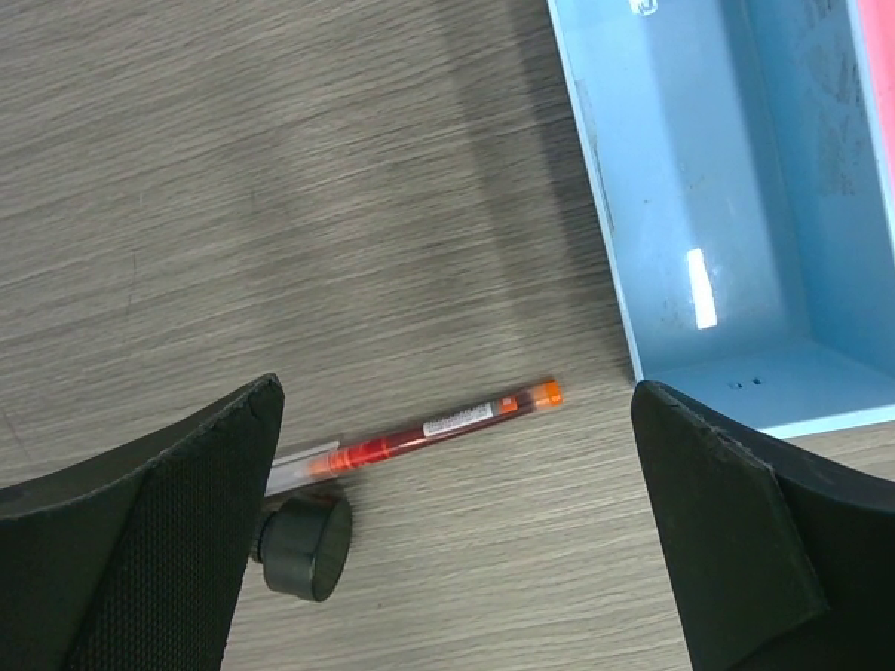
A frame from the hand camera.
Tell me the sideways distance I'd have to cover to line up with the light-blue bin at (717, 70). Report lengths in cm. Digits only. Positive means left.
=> -9.5
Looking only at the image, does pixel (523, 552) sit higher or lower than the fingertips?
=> lower
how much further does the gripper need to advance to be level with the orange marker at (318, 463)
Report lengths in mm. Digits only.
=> 30
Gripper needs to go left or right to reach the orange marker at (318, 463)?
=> left
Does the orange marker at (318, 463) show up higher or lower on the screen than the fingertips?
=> lower
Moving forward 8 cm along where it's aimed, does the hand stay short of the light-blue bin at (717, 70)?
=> yes
